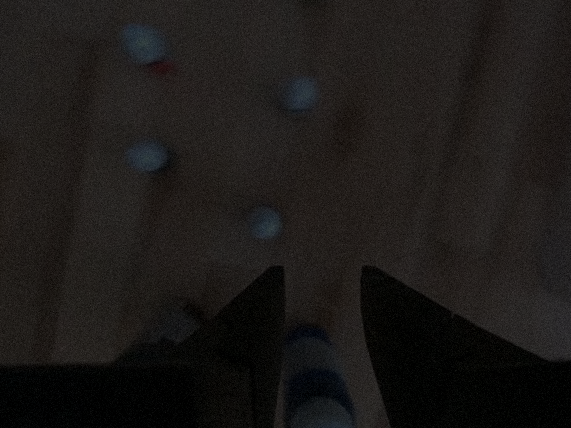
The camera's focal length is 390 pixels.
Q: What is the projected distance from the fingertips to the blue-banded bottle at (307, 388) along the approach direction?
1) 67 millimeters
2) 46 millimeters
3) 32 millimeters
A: 2) 46 millimeters
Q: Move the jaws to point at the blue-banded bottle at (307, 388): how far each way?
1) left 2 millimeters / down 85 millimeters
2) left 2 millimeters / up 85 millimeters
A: 1) left 2 millimeters / down 85 millimeters
